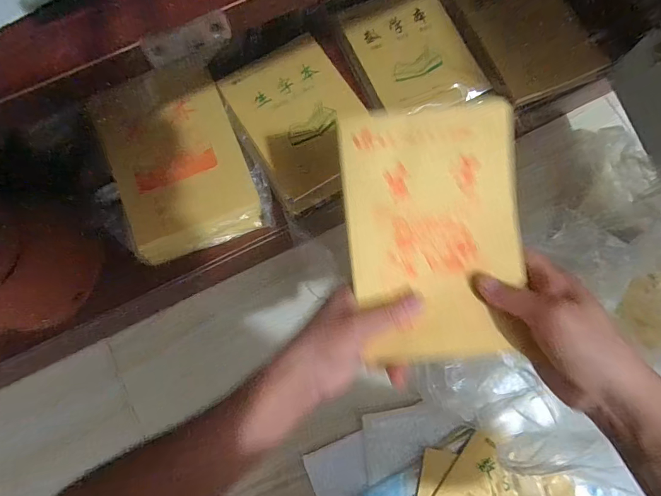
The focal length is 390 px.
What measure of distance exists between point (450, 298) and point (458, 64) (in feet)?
1.054

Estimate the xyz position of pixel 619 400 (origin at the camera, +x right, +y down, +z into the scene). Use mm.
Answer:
(176, 93, 240)

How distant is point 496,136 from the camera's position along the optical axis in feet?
0.969

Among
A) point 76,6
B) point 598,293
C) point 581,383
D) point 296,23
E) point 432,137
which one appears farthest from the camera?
point 296,23

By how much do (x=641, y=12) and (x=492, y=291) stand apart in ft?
1.297

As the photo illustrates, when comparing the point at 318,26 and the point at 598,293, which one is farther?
the point at 318,26

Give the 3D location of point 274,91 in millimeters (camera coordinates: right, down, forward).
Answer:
(-65, -184, 462)

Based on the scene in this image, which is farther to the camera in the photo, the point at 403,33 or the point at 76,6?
the point at 403,33

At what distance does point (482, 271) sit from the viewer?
1.002ft

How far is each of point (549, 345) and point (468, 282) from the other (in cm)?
7.0

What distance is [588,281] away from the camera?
413mm

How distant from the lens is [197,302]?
1.757 feet

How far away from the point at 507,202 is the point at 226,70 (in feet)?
1.123

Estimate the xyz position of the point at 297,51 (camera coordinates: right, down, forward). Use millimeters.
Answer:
(-40, -236, 473)

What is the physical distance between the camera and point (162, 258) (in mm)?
426

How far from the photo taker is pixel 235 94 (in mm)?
456

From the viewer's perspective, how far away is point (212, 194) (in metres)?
0.425

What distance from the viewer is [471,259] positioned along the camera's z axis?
30.8 cm

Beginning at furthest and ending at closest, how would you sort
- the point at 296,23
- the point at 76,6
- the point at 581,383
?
the point at 296,23
the point at 76,6
the point at 581,383

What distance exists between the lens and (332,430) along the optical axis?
1.683 feet

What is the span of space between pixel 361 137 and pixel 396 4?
32.2 cm

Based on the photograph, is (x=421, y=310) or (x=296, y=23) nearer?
(x=421, y=310)

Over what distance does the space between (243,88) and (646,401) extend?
0.460m
